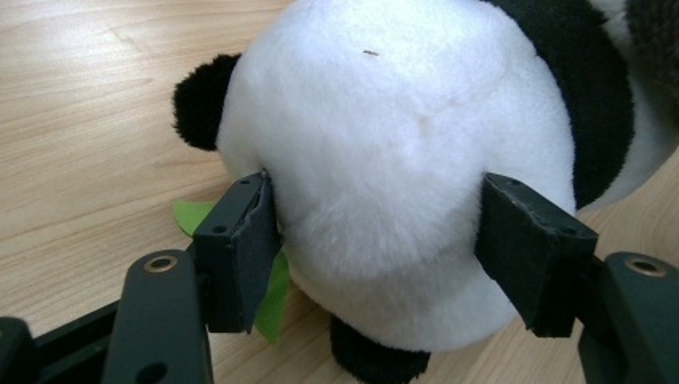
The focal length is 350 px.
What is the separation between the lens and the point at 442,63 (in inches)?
4.25

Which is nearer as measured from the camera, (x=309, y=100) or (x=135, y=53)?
(x=309, y=100)

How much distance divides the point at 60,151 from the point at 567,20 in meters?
0.212

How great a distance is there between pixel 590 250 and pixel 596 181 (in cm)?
8.1

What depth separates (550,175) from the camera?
0.116 metres

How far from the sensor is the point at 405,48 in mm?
108

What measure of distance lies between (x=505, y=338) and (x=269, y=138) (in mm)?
150

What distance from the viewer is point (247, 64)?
110 millimetres

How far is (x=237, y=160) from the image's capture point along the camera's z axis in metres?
0.117

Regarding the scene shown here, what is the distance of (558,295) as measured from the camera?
7.0 cm

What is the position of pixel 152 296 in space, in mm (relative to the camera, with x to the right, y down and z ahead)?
(-32, 18, 59)

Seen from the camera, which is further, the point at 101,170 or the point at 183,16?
the point at 183,16

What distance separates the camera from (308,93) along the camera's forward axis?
0.354 feet

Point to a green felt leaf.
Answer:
[268,295]

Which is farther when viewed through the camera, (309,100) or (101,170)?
(101,170)

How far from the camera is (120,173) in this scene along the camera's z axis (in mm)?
157

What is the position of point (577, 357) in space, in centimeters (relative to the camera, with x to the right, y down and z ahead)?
(12.2, 8.5, 17.7)

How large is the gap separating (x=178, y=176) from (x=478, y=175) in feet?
0.441
